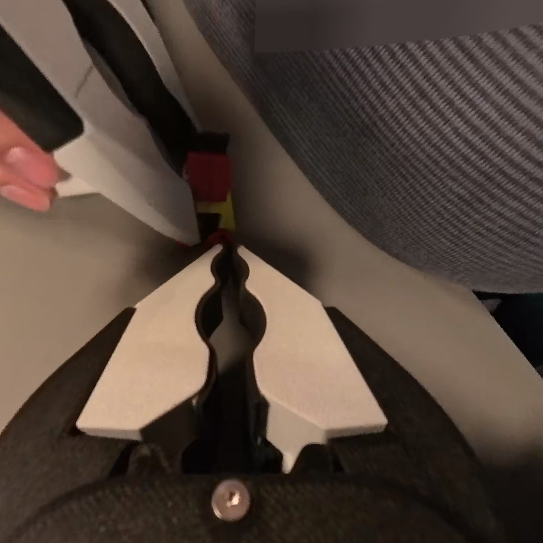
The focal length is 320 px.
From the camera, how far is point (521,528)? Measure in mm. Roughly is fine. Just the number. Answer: 171
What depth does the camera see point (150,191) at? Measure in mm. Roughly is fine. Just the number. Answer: 99
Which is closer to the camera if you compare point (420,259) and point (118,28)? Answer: point (118,28)
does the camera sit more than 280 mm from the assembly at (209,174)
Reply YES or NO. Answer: NO
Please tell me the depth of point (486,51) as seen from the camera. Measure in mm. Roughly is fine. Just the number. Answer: 102
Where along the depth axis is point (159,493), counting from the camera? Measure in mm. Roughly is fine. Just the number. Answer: 48
